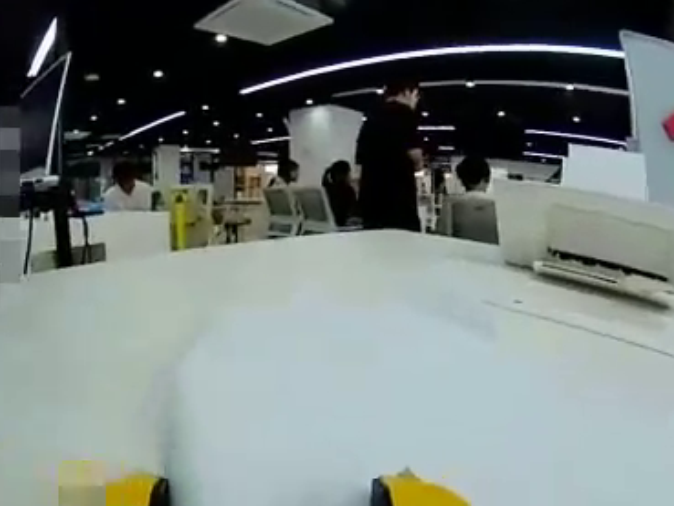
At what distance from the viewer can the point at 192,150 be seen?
4.952 meters

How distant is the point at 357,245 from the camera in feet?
2.426

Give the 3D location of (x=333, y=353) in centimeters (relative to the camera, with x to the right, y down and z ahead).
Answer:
(-0.2, 6.2, 23.4)

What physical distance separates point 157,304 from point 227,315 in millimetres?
74

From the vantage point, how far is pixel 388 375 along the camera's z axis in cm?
20.7

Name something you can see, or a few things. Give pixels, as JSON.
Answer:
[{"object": "white printer", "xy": [616, 249]}]

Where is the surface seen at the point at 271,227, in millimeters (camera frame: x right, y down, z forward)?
(-645, -258, 3779)

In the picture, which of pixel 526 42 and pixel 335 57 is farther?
pixel 335 57

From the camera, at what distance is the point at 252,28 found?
3.094 meters

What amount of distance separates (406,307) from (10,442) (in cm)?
31.3

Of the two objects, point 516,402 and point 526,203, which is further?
point 526,203

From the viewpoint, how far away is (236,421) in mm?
151

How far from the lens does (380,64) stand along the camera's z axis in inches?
183.76

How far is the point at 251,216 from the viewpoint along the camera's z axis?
4.689m

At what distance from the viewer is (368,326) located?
28.6cm

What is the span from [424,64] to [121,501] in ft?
17.459

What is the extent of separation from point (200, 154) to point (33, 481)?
5.393 m

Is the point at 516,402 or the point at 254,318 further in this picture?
the point at 254,318
